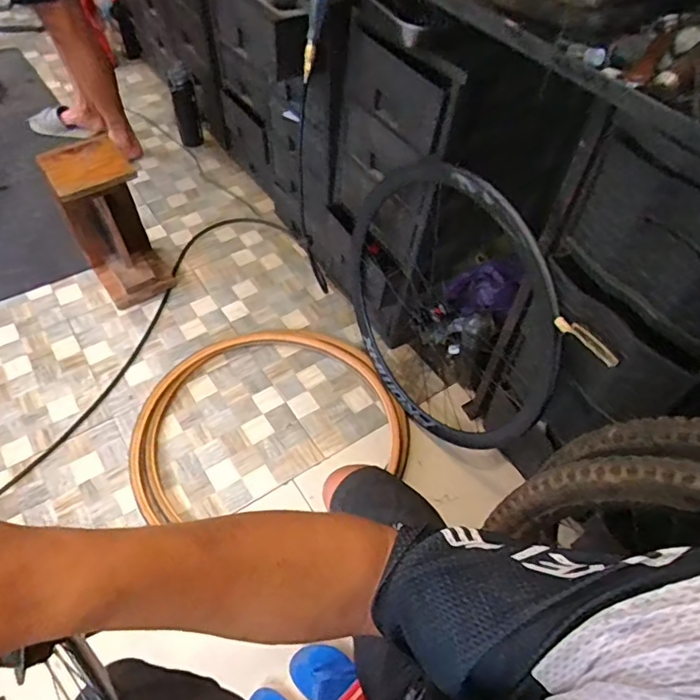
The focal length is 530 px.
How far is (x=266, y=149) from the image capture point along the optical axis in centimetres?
171.4

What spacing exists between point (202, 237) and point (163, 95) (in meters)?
0.880

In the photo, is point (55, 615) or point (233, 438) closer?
point (55, 615)

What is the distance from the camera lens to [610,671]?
8.92 inches

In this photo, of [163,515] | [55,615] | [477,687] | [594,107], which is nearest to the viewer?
[55,615]

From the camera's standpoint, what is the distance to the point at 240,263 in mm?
1715

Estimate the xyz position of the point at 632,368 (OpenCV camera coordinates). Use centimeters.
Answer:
(43.4, 2.9, 81.4)

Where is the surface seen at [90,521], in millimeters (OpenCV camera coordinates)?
(-572, 378, 1141)

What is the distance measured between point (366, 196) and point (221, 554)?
116.8 cm

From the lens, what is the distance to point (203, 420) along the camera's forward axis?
4.426ft

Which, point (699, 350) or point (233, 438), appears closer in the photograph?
point (699, 350)

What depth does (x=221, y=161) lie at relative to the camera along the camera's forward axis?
2038 mm

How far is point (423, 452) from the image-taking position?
51.17 inches

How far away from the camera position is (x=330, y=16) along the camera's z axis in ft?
3.710

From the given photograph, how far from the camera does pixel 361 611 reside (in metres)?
0.330

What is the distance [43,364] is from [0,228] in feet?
2.043

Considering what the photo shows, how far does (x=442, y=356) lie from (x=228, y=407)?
59.7 centimetres

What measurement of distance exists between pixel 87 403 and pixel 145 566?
129.3cm

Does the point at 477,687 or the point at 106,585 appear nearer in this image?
the point at 106,585

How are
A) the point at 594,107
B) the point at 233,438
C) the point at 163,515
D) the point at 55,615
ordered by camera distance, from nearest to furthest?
1. the point at 55,615
2. the point at 594,107
3. the point at 163,515
4. the point at 233,438

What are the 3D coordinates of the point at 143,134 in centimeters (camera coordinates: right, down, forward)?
(-86.0, -89.3, 221.7)

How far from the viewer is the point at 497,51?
86.3cm

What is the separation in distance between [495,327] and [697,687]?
3.542ft
